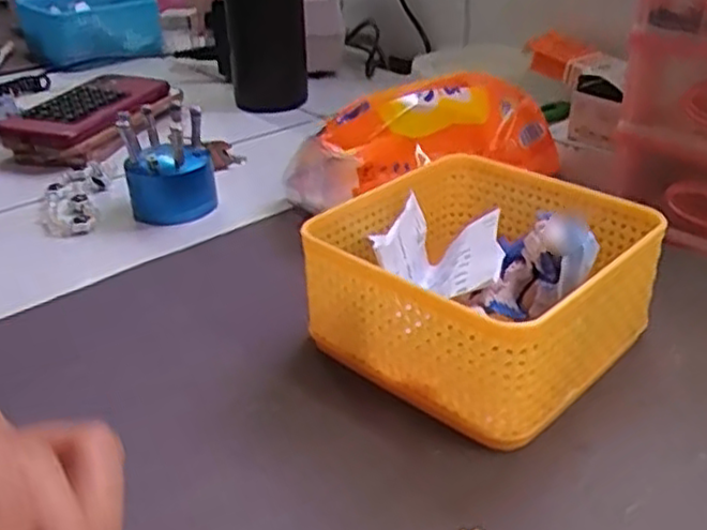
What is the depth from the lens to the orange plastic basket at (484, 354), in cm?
36.9
